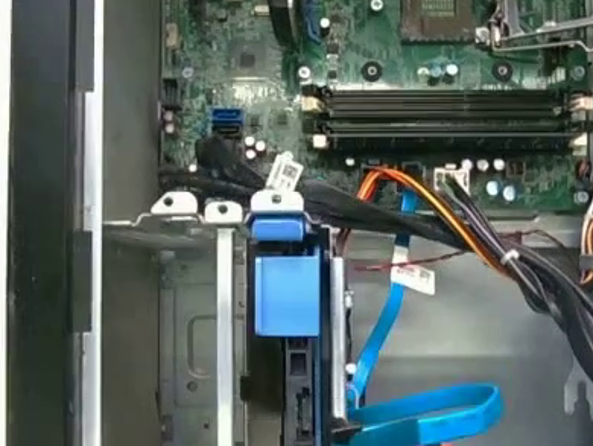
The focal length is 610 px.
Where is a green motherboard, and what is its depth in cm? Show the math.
Position in the image: (393, 8)
Endpoints: (163, 50), (584, 50)
Apparent size = 584 − 163 = 421 px
Real size ≈ 24.2 cm
Depth = focal length × real size ÷ apparent size = 610 × 24.2 ÷ 421 = 35.1 cm
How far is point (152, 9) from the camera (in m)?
0.331
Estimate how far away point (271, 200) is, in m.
0.201
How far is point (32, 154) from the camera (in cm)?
18.4
